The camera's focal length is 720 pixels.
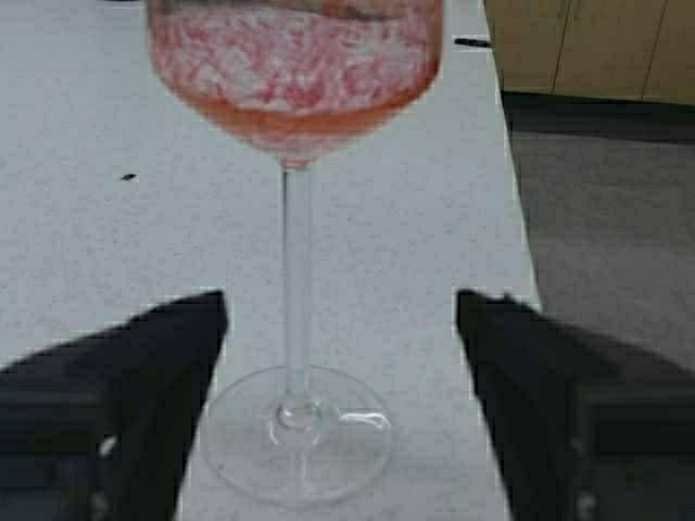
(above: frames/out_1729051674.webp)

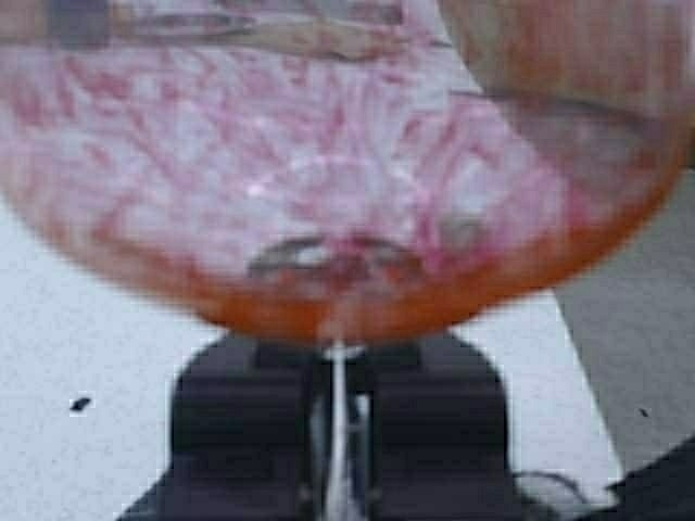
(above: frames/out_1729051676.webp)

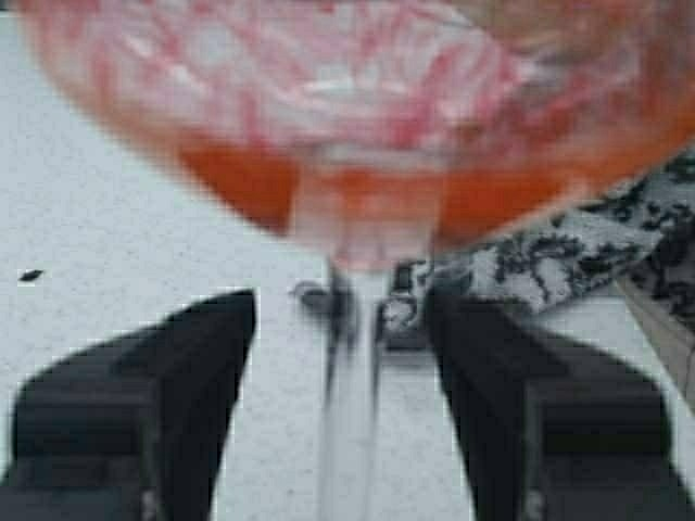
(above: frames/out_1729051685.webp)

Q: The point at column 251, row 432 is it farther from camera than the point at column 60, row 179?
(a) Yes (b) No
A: (b)
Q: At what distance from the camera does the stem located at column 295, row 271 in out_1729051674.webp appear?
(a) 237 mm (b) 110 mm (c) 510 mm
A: (a)
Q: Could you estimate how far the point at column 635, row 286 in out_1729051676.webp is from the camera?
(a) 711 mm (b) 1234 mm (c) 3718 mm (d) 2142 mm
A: (d)
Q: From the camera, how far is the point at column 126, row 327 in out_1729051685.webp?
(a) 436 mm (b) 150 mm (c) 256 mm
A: (c)
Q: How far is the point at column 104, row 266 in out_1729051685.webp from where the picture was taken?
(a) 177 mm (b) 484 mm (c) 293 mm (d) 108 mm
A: (c)
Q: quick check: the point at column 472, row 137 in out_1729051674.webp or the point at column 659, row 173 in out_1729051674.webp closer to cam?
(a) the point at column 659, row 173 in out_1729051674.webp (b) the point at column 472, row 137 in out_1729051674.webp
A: (b)
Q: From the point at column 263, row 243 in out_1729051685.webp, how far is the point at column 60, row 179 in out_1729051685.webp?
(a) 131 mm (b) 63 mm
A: (a)
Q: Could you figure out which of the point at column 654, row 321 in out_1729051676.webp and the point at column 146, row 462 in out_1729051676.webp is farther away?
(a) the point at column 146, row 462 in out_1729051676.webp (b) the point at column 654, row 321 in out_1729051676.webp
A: (b)
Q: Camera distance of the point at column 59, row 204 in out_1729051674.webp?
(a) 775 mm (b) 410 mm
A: (b)
